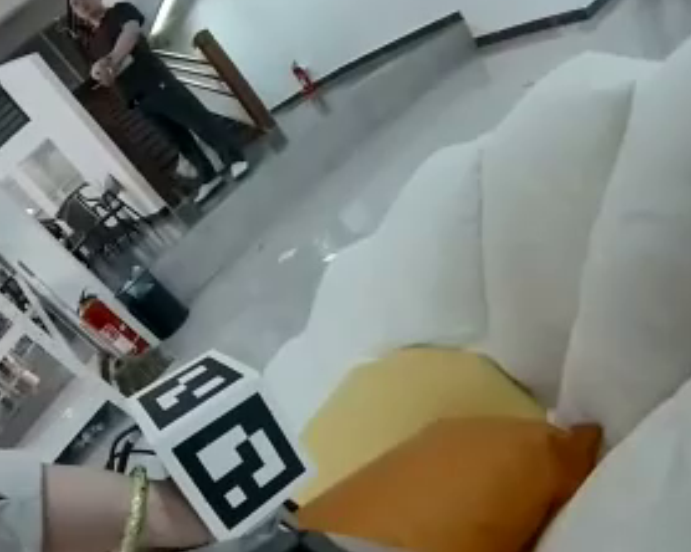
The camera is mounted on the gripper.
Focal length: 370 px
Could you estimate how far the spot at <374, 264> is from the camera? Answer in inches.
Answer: 23.5 in
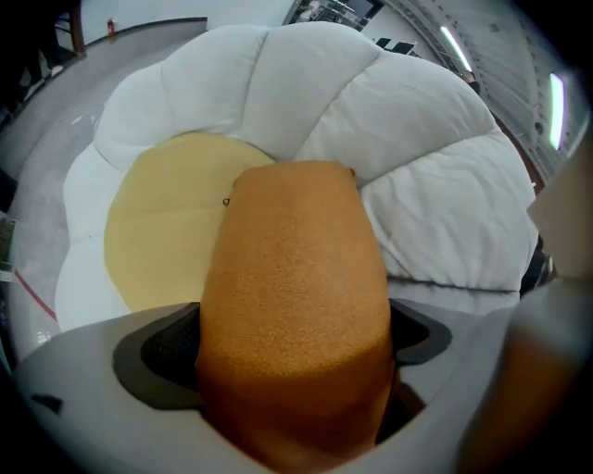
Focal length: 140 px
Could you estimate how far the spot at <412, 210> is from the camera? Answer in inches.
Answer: 5.2 in
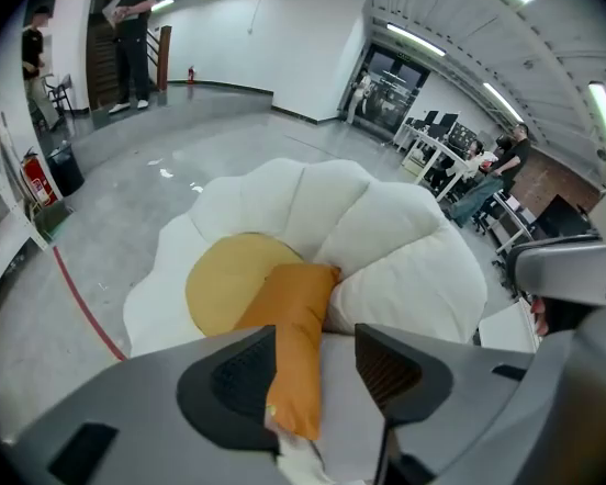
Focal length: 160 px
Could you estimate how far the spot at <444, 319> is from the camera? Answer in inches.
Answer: 7.3 in
